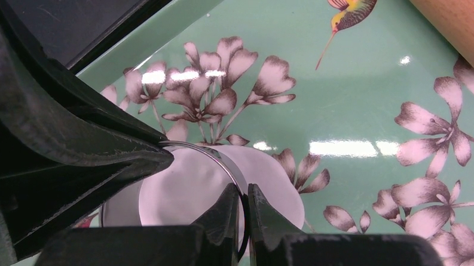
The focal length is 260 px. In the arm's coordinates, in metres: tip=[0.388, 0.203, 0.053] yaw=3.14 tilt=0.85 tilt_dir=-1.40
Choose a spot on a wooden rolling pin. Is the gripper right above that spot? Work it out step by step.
Wooden rolling pin: at (462, 18)
Spot straight below the gripper: (253, 185)
Error right in the picture ≈ 0.114 m
Error up in the picture ≈ 0.091 m
Picture right, in the arm's axes = (cos(yaw), sin(yaw)) = (cos(3.14), sin(3.14)) = (-1.000, 0.002)
Picture up, in the arm's axes = (-sin(yaw), cos(yaw)) = (-0.002, -1.000)
Move = error right * picture right + error up * picture up = 0.114 * (-1.000, 0.002) + 0.091 * (-0.002, -1.000) = (-0.114, -0.091) m
Goal = tip + move = (0.388, 0.203) + (-0.114, -0.091) = (0.274, 0.112) m
Distance to move = sqrt((-0.114)^2 + (-0.091)^2) = 0.146 m
Lined up (within 0.02 m)? 0.146 >= 0.02, so no
